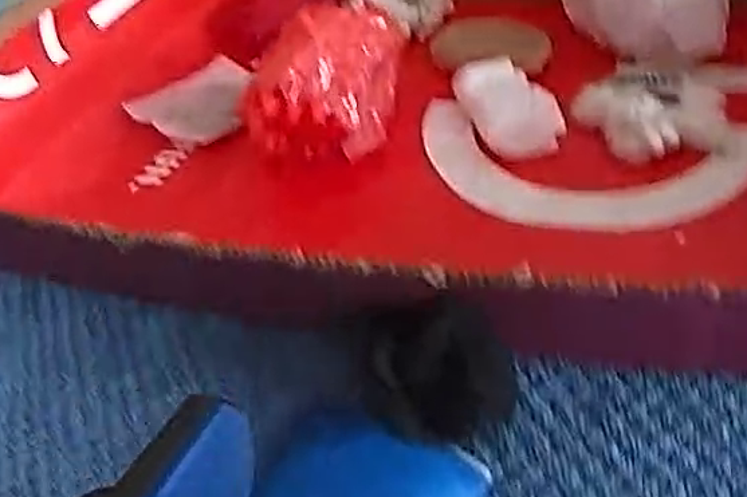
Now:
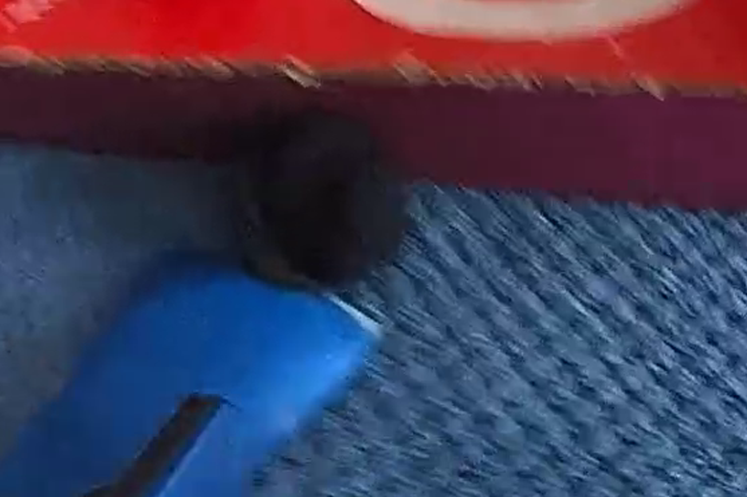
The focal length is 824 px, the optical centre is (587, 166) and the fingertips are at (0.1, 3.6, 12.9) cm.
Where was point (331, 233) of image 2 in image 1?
[454, 400]
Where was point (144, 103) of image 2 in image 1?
[290, 288]
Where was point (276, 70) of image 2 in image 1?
[414, 272]
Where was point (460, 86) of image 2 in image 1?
[560, 288]
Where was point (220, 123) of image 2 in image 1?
[357, 308]
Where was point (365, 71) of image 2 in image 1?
[484, 275]
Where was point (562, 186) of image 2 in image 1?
[639, 361]
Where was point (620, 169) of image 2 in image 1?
[684, 348]
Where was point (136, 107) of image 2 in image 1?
[282, 290]
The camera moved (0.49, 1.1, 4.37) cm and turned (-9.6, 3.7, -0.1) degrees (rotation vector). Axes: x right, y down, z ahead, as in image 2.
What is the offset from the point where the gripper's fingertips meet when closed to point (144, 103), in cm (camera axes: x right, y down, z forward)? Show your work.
Match in image 1: (290, 288)
Lens distortion: too large to triangulate
Estimated depth ~ 15.9 cm
Right of the camera ~ -9.6 cm
Down from the camera ~ -1.4 cm
From the fingertips = (right, down, depth) - fingertips = (-9.6, -1.4, 15.9) - (0.1, 3.6, 12.9) = (-9.7, -5.0, 3.0) cm
Between the fingers? no
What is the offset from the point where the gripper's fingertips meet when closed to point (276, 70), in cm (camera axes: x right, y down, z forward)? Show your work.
Match in image 1: (414, 272)
Lens distortion: too large to triangulate
Estimated depth ~ 14.6 cm
Right of the camera ~ -5.8 cm
Down from the camera ~ -1.8 cm
From the fingertips = (right, down, depth) - fingertips = (-5.8, -1.8, 14.6) - (0.1, 3.6, 12.9) = (-5.9, -5.4, 1.7) cm
Between the fingers? no
